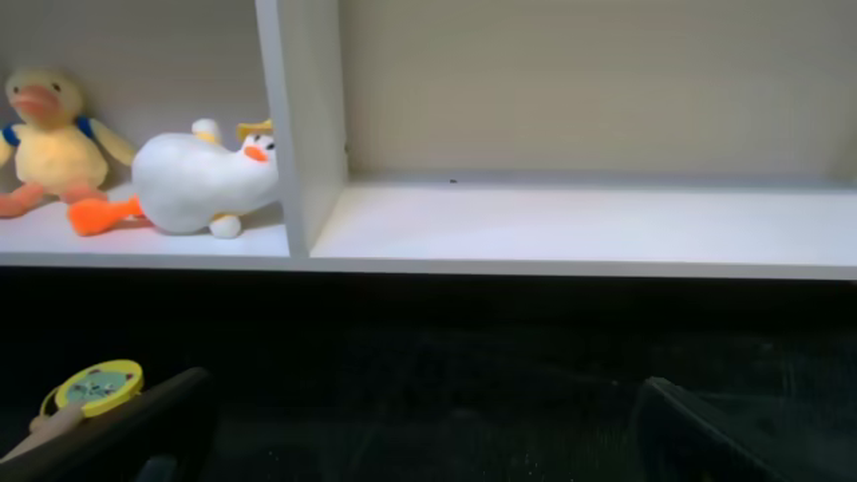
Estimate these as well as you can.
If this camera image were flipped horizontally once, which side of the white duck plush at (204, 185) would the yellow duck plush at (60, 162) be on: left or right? right
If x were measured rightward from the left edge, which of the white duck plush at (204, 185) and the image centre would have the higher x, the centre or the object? the centre
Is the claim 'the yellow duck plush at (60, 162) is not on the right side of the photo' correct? yes
